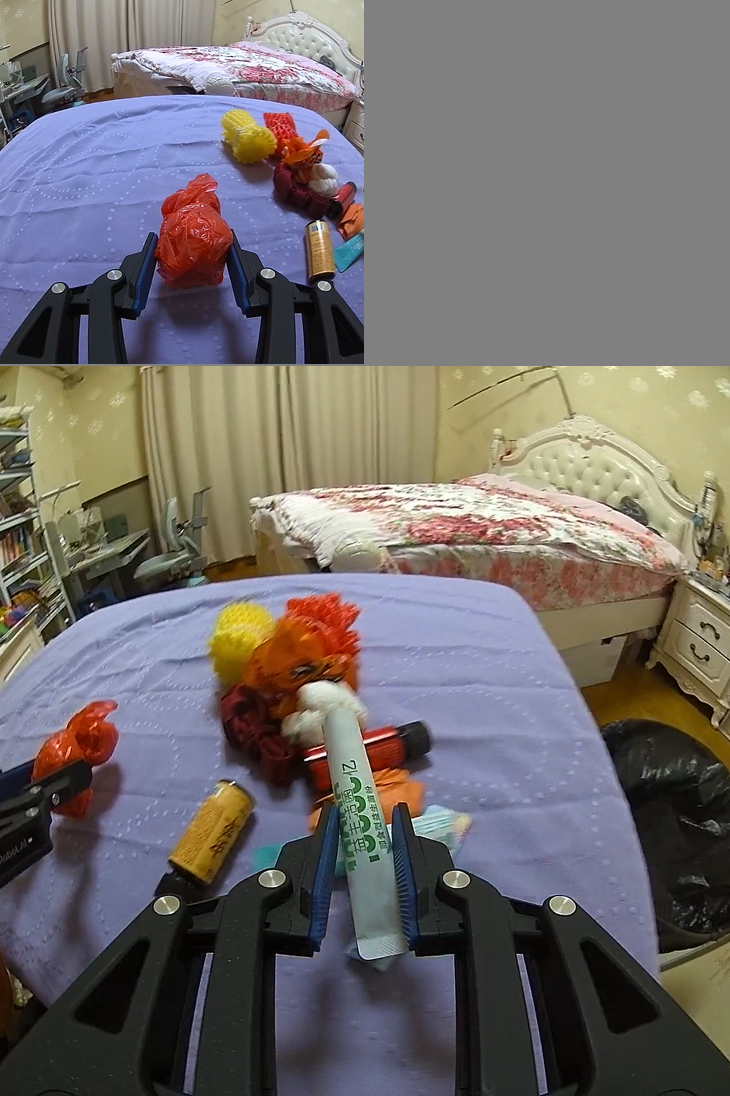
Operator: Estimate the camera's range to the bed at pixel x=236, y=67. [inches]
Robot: Its depth is about 25.3 inches.
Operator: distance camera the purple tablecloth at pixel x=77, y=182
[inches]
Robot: 8.1 inches or so.
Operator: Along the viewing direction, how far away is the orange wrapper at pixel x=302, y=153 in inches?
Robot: The orange wrapper at pixel x=302, y=153 sits about 6.5 inches away.
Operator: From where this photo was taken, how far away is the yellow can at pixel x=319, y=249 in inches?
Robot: It's roughly 4.7 inches from the lens.
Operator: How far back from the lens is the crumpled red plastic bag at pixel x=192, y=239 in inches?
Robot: About 3.7 inches.
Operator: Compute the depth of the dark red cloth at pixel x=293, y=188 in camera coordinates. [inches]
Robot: I'd say 6.7 inches.
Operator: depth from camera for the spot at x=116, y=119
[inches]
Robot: That's 12.8 inches.
